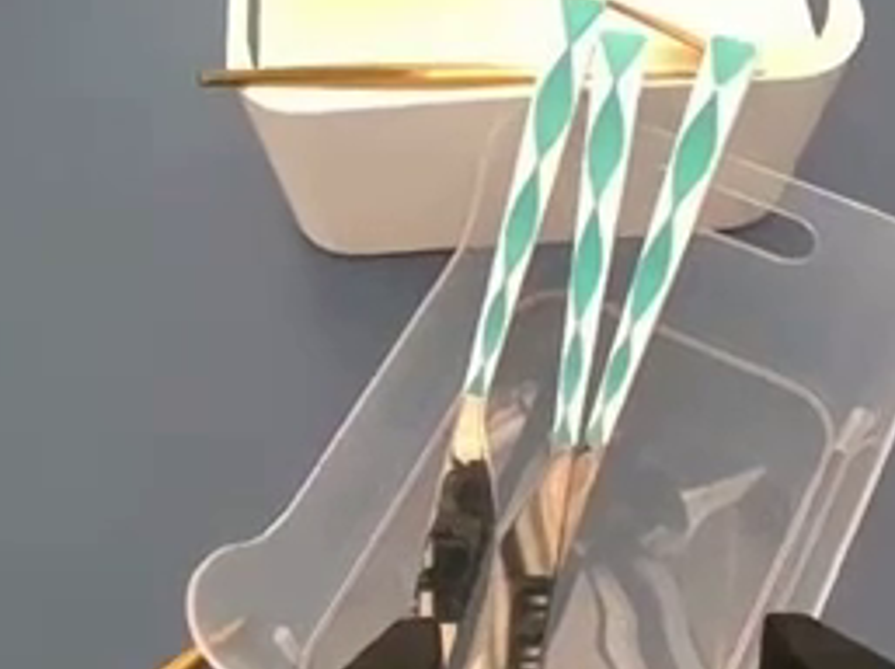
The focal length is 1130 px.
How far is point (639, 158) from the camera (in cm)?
32.4
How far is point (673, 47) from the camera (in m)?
0.324
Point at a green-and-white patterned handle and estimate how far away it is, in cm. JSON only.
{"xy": [733, 60], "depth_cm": 31.2}
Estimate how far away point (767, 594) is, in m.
0.350
